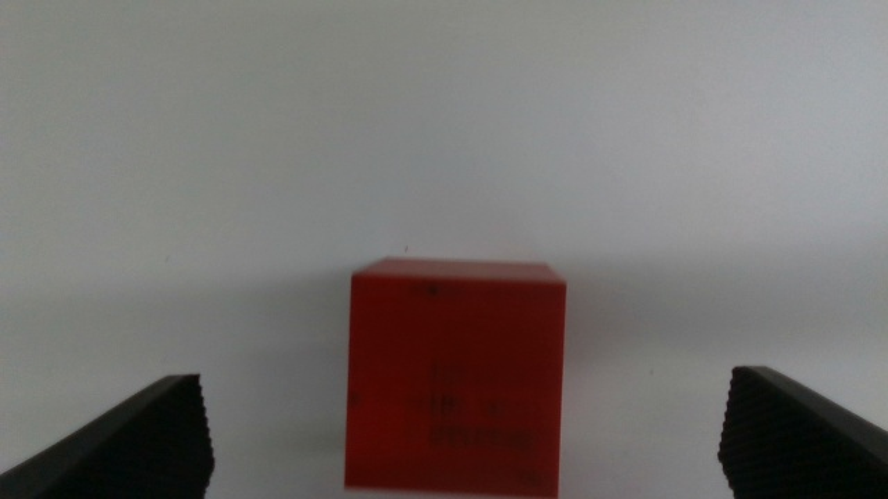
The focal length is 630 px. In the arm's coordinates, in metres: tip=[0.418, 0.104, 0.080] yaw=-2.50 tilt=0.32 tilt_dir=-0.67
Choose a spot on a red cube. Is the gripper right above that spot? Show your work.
Red cube: pixel (458, 340)
Going straight down, the gripper lands at: (483, 370)
Error right in the image ≈ -0.006 m
Error up in the image ≈ 0.007 m
Image right, in the arm's axes = (cos(yaw), sin(yaw)) = (cos(-2.50), sin(-2.50)) = (-0.801, -0.598)
Image up, in the arm's axes = (-sin(yaw), cos(yaw)) = (0.598, -0.801)
Move = error right * image right + error up * image up = -0.006 * (-0.801, -0.598) + 0.007 * (0.598, -0.801) = (0.009, -0.002) m
Target = tip + move = (0.418, 0.104) + (0.009, -0.002) = (0.427, 0.102) m
Distance to move = sqrt(0.009^2 + (-0.002)^2) = 0.009 m
Lined up (within 0.02 m)? 0.009 < 0.02, so yes
